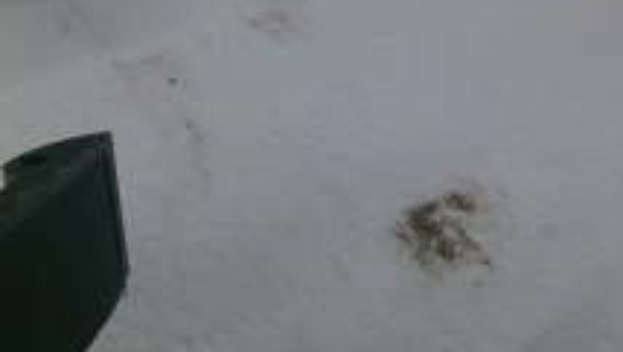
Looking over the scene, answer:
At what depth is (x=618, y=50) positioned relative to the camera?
0.599ft

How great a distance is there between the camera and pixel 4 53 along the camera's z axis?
161mm

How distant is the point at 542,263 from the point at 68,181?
110 mm

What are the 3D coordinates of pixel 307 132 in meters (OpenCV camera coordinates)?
(-0.001, -0.011, 0.159)

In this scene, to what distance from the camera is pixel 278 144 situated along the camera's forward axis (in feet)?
0.513

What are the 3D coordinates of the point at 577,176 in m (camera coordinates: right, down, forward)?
(0.069, 0.000, 0.160)

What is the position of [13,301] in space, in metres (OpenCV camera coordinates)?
(-0.030, 0.013, 0.068)

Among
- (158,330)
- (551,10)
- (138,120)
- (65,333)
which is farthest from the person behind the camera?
(551,10)

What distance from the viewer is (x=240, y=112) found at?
0.160 meters

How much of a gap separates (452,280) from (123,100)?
0.295 ft

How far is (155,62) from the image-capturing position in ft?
0.540

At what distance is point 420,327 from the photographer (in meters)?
0.138

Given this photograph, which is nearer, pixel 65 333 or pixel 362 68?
pixel 65 333

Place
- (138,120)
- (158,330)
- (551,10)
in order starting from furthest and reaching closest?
(551,10)
(138,120)
(158,330)

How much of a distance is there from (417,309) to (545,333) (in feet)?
0.096

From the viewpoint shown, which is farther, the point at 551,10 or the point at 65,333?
the point at 551,10

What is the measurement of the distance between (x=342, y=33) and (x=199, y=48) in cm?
3.9

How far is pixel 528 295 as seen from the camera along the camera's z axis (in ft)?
0.470

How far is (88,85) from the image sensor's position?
0.522 feet

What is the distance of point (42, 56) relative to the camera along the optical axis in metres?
0.162

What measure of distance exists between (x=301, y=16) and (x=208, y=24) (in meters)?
0.026

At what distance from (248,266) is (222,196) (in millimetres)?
18
